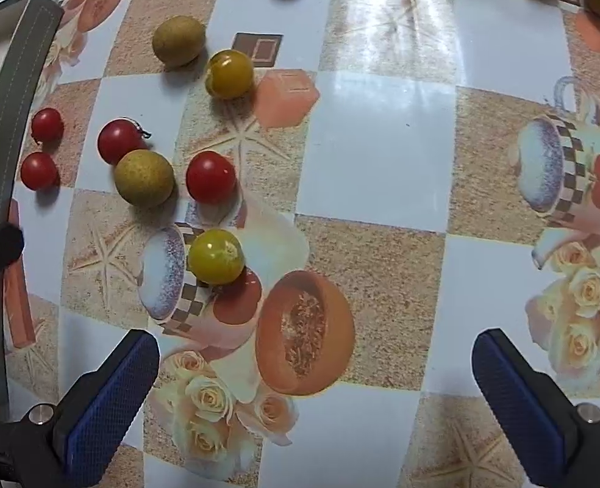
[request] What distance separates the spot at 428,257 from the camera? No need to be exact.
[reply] Approximately 143mm.
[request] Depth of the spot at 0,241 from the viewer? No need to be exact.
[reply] Approximately 115mm.
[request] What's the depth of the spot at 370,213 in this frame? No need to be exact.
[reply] Approximately 148mm.
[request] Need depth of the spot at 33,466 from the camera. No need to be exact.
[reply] Approximately 49mm.
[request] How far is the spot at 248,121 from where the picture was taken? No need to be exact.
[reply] Approximately 161mm.
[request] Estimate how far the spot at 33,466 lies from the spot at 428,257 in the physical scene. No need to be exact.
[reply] Approximately 144mm.
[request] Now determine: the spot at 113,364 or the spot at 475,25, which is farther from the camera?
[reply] The spot at 475,25.
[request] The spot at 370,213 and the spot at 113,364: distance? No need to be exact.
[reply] Approximately 108mm.
